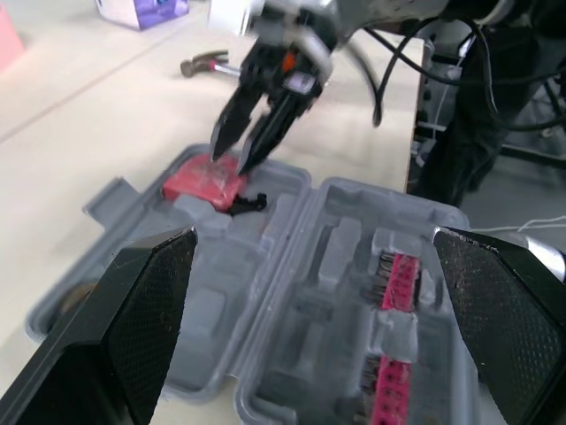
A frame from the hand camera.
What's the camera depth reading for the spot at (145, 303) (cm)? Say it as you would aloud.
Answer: seven centimetres
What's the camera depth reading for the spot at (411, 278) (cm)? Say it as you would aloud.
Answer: twenty-four centimetres
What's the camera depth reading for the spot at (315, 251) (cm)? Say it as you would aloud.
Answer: twenty-five centimetres
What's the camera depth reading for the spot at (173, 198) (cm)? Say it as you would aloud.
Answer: twenty-nine centimetres
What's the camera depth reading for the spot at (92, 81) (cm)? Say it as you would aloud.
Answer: forty-four centimetres
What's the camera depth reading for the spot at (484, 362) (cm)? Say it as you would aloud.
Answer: eight centimetres
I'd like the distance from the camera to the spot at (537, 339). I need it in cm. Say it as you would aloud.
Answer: six centimetres
